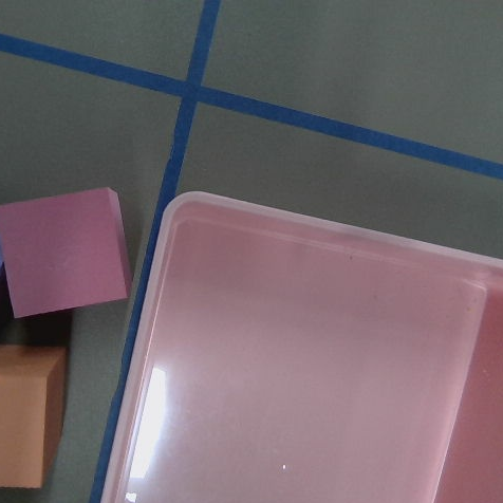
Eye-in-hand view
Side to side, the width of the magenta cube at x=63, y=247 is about 2.4 in.
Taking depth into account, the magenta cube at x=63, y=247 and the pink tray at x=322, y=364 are 7.4 in apart.
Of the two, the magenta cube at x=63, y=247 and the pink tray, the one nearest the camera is the magenta cube.
